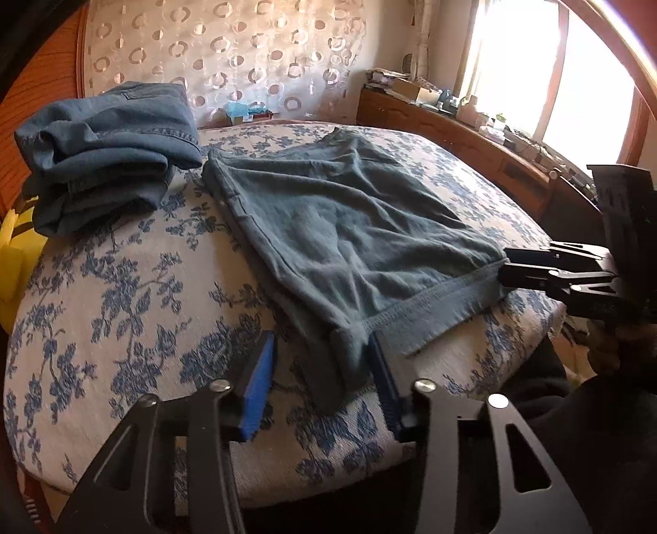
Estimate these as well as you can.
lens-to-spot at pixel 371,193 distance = 8.9 inches
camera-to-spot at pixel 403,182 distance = 9.1 inches
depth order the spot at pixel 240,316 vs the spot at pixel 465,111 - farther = the spot at pixel 465,111
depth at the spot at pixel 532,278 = 5.6 inches
